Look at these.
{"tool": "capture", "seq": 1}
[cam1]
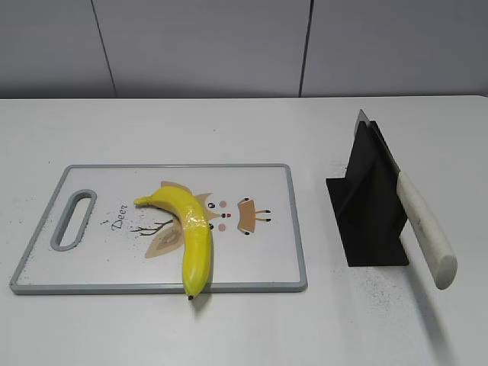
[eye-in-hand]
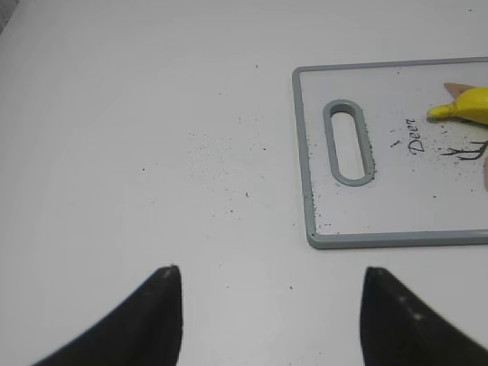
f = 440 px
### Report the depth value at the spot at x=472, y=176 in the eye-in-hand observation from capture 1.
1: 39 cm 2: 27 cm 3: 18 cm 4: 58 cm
1

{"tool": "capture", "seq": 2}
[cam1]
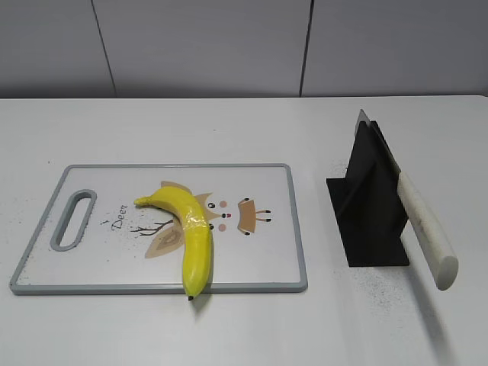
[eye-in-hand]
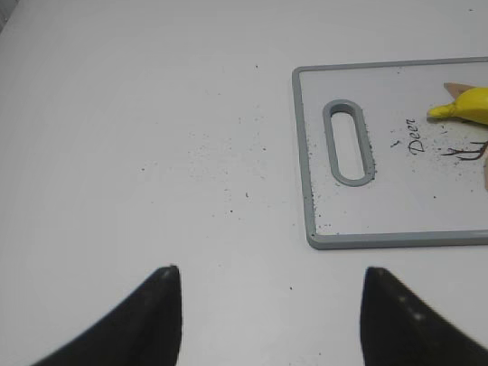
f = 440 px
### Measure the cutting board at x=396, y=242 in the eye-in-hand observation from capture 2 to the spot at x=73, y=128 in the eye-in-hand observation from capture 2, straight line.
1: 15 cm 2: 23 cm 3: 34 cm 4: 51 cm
3

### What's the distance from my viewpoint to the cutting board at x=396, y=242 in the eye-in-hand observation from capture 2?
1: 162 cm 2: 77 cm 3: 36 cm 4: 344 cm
3

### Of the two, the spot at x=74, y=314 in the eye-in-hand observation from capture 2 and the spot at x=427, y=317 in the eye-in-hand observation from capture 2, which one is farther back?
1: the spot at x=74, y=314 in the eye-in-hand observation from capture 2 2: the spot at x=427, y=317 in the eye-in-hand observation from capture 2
1

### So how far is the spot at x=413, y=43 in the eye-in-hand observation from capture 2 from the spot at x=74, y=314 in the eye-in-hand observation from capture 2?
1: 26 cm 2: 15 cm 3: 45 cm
3

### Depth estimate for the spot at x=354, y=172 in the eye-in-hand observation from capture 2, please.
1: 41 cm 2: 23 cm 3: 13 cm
1

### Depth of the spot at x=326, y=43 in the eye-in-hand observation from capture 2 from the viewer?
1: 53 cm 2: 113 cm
1

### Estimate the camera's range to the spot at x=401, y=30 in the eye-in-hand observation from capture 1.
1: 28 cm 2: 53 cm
2

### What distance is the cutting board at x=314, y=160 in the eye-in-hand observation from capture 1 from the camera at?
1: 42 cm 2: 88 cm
1

